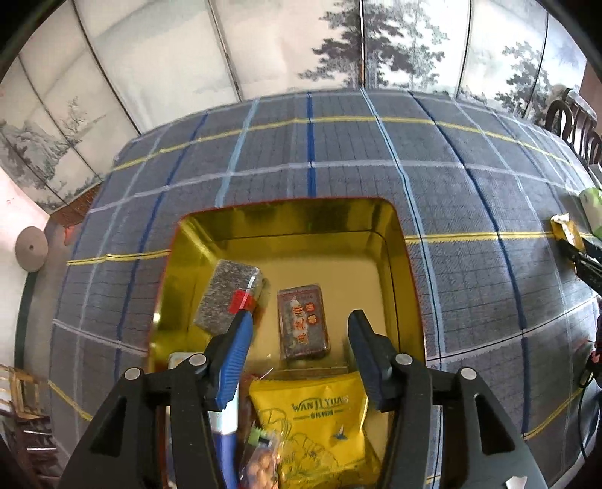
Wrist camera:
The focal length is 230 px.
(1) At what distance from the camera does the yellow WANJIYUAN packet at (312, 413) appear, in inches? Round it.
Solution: 4
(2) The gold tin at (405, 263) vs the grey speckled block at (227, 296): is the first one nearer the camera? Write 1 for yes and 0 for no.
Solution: 1
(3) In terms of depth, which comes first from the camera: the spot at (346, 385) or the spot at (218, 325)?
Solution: spot at (346, 385)
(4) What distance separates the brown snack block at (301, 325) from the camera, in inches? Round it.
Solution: 6
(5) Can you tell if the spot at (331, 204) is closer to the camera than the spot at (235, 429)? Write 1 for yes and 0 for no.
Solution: 0
